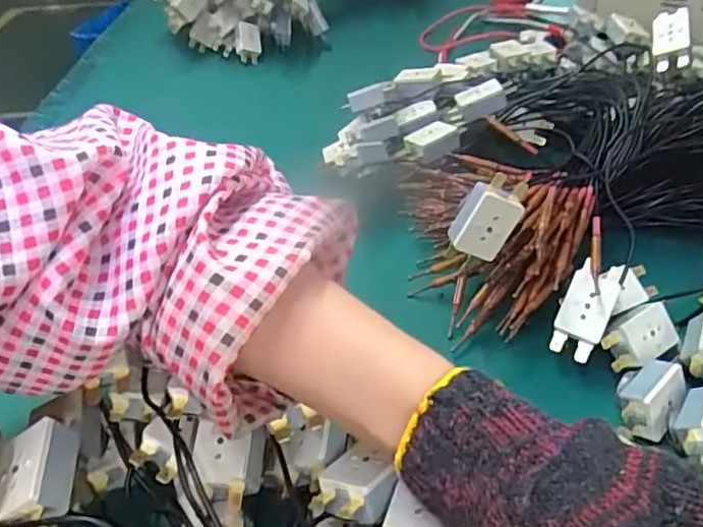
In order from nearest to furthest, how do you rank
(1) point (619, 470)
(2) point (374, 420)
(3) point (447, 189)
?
(1) point (619, 470) → (2) point (374, 420) → (3) point (447, 189)

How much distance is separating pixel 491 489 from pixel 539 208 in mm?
239

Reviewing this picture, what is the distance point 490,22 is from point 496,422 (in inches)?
31.01

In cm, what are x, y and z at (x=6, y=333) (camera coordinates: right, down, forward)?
(-13.2, 2.7, 24.0)

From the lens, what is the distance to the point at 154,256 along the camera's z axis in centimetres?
24.1

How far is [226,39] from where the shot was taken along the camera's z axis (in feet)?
2.496

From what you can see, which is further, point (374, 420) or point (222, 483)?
point (222, 483)

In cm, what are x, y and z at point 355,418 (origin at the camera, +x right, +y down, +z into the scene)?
(0.2, 5.9, 23.5)

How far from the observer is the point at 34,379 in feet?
0.840

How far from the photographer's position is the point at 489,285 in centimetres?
40.2

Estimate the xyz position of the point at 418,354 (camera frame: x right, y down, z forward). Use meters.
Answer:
(0.025, 0.034, 0.230)

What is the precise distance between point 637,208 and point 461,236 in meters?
0.196

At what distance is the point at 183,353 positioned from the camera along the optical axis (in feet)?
0.758

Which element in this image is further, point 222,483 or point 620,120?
point 620,120

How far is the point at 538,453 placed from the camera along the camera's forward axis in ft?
0.623

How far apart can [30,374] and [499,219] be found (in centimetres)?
24.2

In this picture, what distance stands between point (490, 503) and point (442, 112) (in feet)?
1.341

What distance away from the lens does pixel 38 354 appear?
24.7cm

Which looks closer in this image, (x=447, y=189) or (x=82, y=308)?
(x=82, y=308)

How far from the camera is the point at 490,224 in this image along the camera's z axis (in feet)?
1.132

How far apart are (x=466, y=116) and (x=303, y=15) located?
0.325 metres

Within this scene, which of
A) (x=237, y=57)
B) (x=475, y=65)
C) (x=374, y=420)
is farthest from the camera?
(x=237, y=57)

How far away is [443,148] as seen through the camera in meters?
0.494
